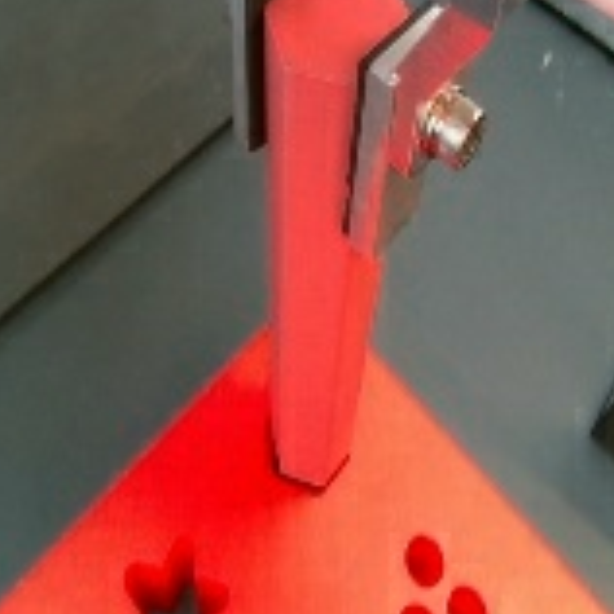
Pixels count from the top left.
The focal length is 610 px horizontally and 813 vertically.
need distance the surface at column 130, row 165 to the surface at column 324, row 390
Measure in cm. About 20.8 cm apart.
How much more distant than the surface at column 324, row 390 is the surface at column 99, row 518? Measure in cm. The surface at column 99, row 518 sits 4.0 cm further back.
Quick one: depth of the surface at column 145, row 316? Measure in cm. Looks like 32.3 cm.
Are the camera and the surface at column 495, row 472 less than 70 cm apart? yes
